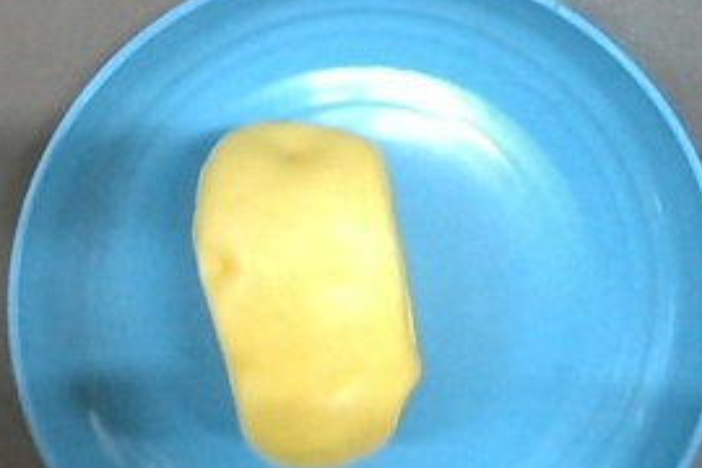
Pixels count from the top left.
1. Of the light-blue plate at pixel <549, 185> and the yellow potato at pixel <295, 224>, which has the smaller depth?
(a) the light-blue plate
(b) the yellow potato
b
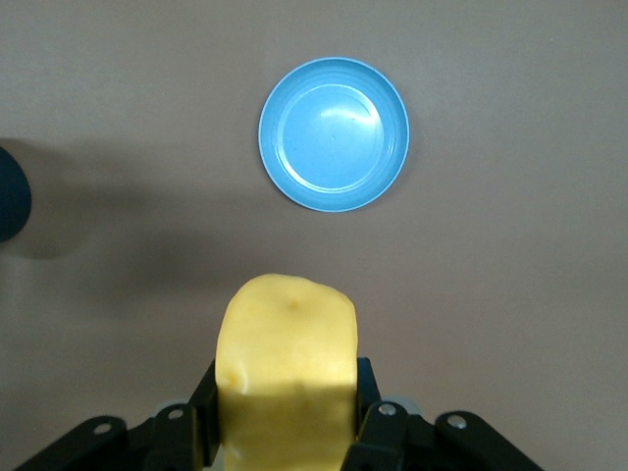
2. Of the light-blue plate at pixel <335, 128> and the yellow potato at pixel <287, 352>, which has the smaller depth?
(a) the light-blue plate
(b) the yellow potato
b
